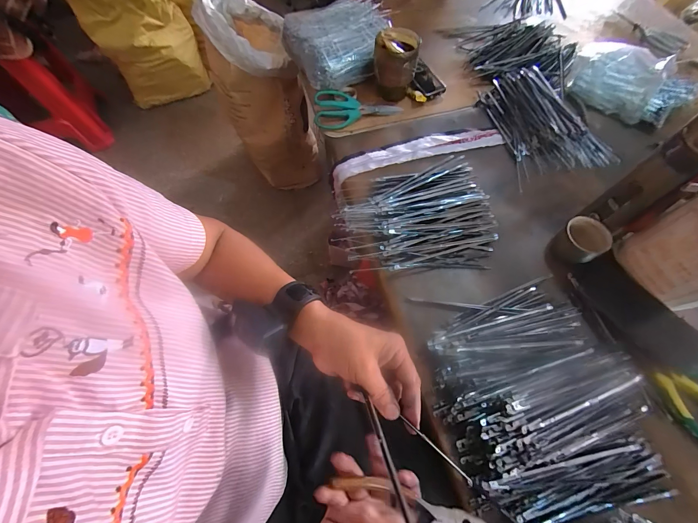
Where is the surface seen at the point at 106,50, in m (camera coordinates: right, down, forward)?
(-1.041, -0.905, 1.287)

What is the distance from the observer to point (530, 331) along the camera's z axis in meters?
0.41

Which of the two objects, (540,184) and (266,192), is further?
(266,192)

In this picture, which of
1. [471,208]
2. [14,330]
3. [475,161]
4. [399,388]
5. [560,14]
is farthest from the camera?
[560,14]

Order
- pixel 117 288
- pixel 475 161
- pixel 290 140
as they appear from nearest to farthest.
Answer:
pixel 117 288 → pixel 475 161 → pixel 290 140

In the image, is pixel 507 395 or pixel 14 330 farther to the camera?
pixel 507 395

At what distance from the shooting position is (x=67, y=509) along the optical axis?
0.509 feet

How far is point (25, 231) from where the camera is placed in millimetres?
172

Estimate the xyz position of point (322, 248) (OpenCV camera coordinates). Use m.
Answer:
(-0.107, -0.054, 1.223)

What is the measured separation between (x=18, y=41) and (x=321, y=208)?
1207mm

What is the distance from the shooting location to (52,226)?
0.18 m

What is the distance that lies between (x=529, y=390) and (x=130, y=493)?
397mm

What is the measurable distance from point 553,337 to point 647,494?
0.19 meters

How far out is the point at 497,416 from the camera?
0.35 metres

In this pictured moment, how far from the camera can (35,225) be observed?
0.18m

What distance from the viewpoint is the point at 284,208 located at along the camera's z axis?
1.32 metres

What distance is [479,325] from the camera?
414 mm

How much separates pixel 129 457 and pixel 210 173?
133.0cm

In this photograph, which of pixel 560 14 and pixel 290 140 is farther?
pixel 290 140

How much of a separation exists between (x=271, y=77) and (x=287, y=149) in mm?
274

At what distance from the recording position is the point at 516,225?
0.52 meters

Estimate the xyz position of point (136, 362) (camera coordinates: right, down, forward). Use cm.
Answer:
(-14.8, 7.0, 20.9)

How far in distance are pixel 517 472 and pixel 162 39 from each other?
1852 mm
